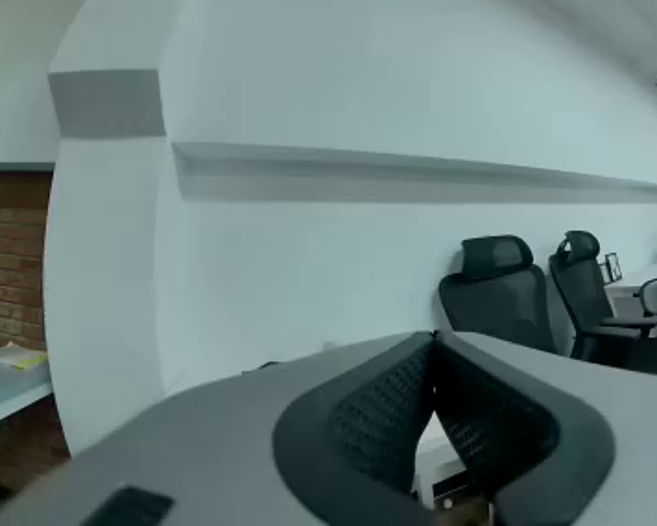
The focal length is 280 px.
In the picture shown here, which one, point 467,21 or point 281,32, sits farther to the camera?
point 467,21

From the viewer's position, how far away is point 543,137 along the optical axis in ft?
3.443

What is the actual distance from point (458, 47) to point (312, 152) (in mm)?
973

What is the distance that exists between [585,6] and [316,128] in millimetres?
2524

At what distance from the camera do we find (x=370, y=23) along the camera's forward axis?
970 millimetres

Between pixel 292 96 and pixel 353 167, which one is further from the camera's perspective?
pixel 353 167

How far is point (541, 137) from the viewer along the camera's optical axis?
104.5 cm

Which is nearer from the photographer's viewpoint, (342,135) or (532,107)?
(342,135)

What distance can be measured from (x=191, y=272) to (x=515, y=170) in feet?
4.707

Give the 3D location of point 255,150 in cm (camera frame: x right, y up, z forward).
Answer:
(-25.8, 36.0, 91.7)

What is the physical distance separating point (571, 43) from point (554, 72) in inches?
26.14

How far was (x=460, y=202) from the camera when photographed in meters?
1.136

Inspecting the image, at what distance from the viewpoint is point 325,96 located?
3.051 feet

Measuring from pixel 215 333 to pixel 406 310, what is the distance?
695mm

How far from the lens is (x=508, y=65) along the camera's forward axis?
41.48 inches

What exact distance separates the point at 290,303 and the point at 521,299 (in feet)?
3.052

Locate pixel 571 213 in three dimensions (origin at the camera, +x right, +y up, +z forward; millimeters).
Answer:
(1416, 238, 1214)

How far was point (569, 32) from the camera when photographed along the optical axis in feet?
3.879

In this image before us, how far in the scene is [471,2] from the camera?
1.064 m

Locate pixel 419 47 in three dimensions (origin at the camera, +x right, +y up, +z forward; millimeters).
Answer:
(357, 995, 994)

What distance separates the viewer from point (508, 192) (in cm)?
116.7
